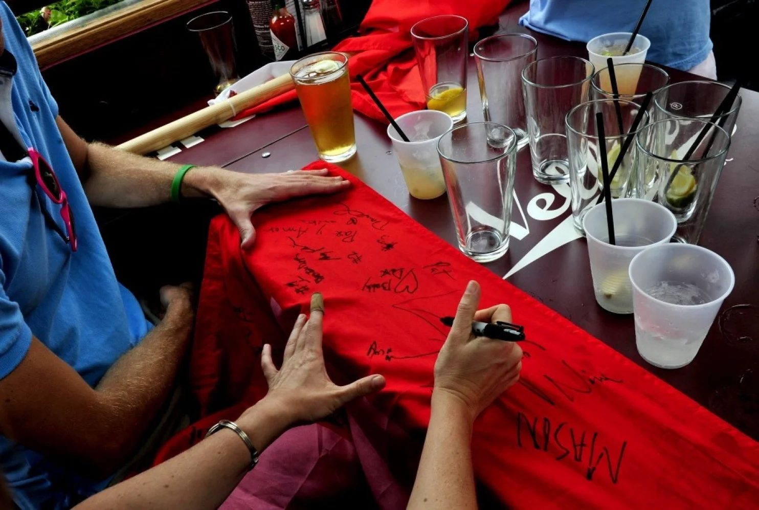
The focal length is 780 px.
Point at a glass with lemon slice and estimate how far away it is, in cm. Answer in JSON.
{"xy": [592, 154], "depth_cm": 78.6}
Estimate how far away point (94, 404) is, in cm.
85.3
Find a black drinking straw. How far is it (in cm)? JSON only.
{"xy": [605, 177], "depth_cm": 71.0}
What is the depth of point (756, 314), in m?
0.693
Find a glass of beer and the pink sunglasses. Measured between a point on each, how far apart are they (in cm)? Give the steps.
Glass of beer: at (326, 103), depth ≈ 100.4 cm
Pink sunglasses: at (54, 194), depth ≈ 95.1 cm
Offset in the image plane ≈ 35.0 cm
Depth offset = 100.4 - 95.1 = 5.3 cm
Distance = √(offset in the image plane² + depth offset²) = √(35.0² + 5.3²) = 35.4 cm
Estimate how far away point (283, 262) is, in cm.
87.2
